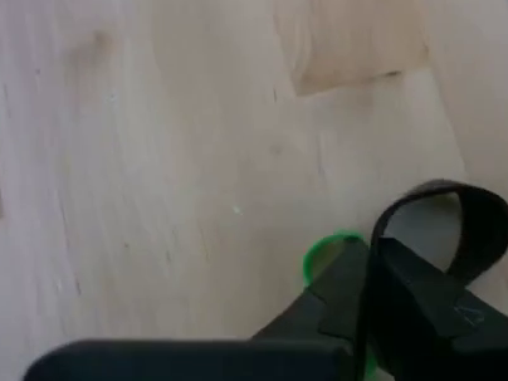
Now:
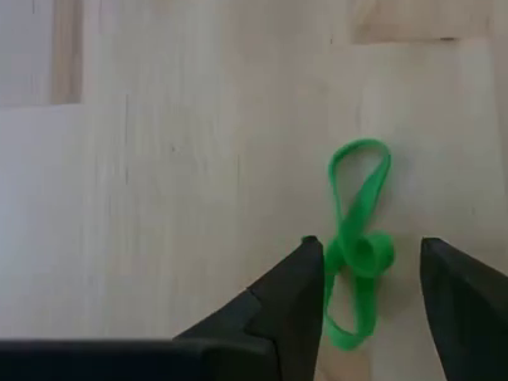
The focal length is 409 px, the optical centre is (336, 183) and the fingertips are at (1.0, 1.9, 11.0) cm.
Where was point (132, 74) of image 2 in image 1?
[61, 173]
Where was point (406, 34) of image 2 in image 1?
[349, 76]
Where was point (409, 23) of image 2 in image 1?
[349, 65]
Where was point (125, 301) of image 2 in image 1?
out of view
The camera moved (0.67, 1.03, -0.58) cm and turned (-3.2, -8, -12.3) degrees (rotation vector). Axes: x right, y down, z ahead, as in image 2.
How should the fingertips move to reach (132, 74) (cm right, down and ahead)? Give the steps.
Same point in image 1: (61, 173)
Lens distortion: small
With the camera's turn undone = (61, 173) rotated by (3.2, 8, 12.3) degrees = (145, 103)
Disparity in y = 103 - 74 = 29 px
Pixels from centre = 103 - 183 = -80 px
Depth = (focal length × move down - pixels from centre × move ahead) / disparity = (409 × 1.03 - (-80) × (-0.58)) / 29 = (421.27 - 46.4) / 29 = 374.87 / 29 = 12.9 cm
Right of the camera = (x - centre x) × depth / focal length = (132 - 336) × 12.9 / 409 = -6.4 cm
Down from the camera = (y - centre y) × depth / focal length = (74 - 183) × 12.9 / 409 = -3.4 cm
From the fingertips = (right, down, depth) - fingertips = (-6.4, -3.4, 12.9) - (1.0, 1.9, 11.0) = (-7.4, -5.3, 1.9) cm
Between the fingers? no
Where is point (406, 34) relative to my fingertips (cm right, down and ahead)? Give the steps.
Same point in image 1: (349, 76)
Lens distortion: small
With the camera's turn undone = (349, 76) rotated by (3.2, 8, 12.3) degrees = (433, 61)
Disparity in x = 433 - 406 = 27 px
Pixels from centre = 433 - 336 = 97 px
Depth = (focal length × move right - pixels from centre × move ahead) / disparity = (409 × 0.67 - 97 × (-0.58)) / 27 = (274.03 - (-56.26)) / 27 = 330.29 / 27 = 12.2 cm
Right of the camera = (x - centre x) × depth / focal length = (406 - 336) × 12.2 / 409 = 2.1 cm
Down from the camera = (y - centre y) × depth / focal length = (34 - 183) × 12.2 / 409 = -4.4 cm
From the fingertips = (right, down, depth) - fingertips = (2.1, -4.4, 12.2) - (1.0, 1.9, 11.0) = (1.1, -6.3, 1.2) cm
Between the fingers? no
